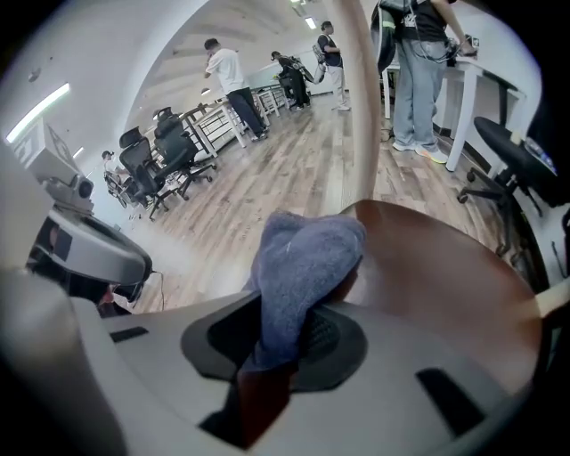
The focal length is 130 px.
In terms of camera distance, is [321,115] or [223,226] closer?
[223,226]

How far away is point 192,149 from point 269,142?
38.83 inches

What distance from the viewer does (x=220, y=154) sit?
2264mm

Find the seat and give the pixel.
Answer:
[445,268]

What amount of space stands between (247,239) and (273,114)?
4376 millimetres

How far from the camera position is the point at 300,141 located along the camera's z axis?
4.453 ft

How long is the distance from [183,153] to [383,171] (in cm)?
186.1

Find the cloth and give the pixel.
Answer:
[303,263]

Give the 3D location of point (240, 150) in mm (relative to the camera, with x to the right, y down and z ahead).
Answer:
(-618, -1227, 1914)

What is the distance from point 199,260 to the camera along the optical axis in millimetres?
801

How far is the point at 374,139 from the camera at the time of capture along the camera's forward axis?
0.306 ft

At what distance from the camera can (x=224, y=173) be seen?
153.5 centimetres

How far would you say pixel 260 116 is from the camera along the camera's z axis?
1782 millimetres

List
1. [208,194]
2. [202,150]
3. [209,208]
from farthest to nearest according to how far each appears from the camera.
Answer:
[202,150] > [208,194] > [209,208]

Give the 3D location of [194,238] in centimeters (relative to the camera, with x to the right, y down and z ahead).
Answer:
(-67.6, 8.4, 96.1)

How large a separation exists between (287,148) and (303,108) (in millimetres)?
2666

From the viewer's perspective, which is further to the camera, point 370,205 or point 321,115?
point 321,115

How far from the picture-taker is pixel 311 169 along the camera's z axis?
95.5 cm

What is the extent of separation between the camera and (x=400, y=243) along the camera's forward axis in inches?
4.45
